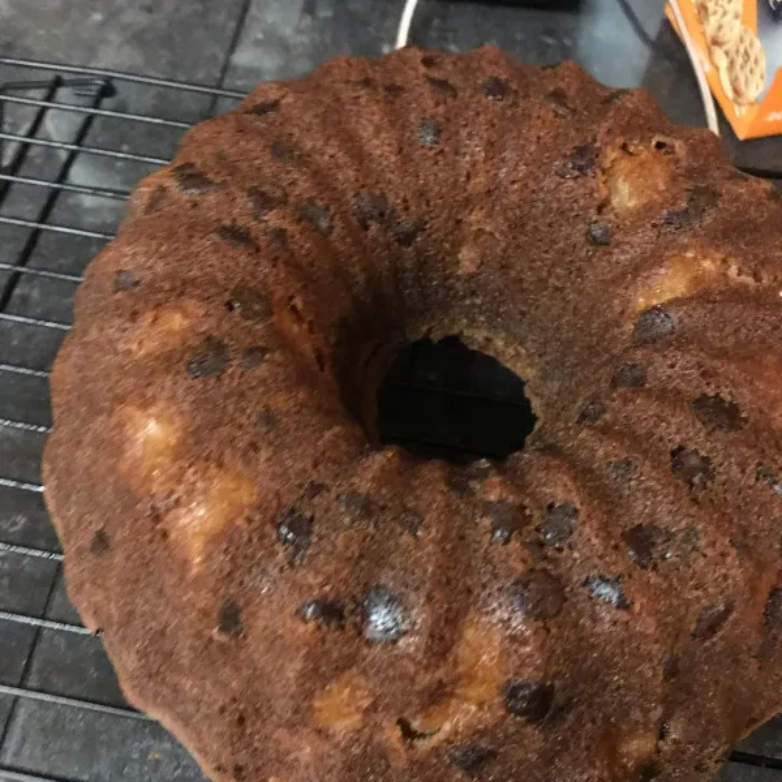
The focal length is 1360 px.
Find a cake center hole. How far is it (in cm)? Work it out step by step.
Pixel: (452, 404)
Opposite edges: (381, 387), (535, 422)
Size in pixels = sqrt((535 - 381)**2 + (422 - 387)**2) = 158 px
Physical size ~ 5.0 cm
Distance from the camera = focal length * physical size / size in pixels = 1360 * 5.0 / 158 = 43.0 cm
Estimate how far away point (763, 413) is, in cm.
33.3
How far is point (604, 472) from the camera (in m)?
0.329
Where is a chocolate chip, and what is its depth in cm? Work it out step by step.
Pixel: (383, 615)
Opposite edges: (377, 584), (390, 643)
Size in pixels = sqrt((390 - 377)**2 + (643 - 584)**2) = 60 px
Physical size ~ 1.4 cm
Distance from the camera = focal length * physical size / size in pixels = 1360 * 1.4 / 60 = 31.7 cm
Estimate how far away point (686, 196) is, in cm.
36.4
